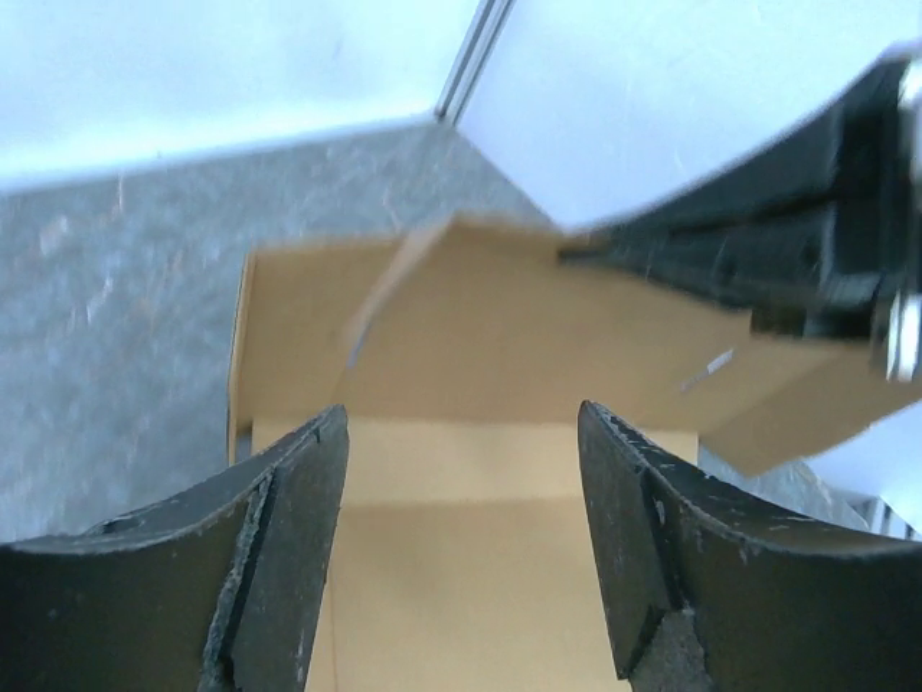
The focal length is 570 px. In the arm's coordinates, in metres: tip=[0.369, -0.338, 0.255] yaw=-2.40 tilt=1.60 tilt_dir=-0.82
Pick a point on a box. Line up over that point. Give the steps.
Box: at (463, 587)
Going straight down, the gripper lands at: (298, 652)
Error right in the image ≈ 0.100 m
Error up in the image ≈ 0.049 m
Image right, in the arm's axes = (cos(yaw), sin(yaw)) = (cos(-2.40), sin(-2.40)) = (-0.737, -0.675)
Image up, in the arm's axes = (-sin(yaw), cos(yaw)) = (0.675, -0.737)
Move = error right · image right + error up · image up = 0.100 · (-0.737, -0.675) + 0.049 · (0.675, -0.737) = (-0.041, -0.104) m
Target = tip + move = (0.369, -0.338) + (-0.041, -0.104) = (0.328, -0.442) m
Length of the move = √((-0.041)² + (-0.104)²) = 0.112 m
Lined up already (within 0.02 m)? 0.112 ≥ 0.02, so no
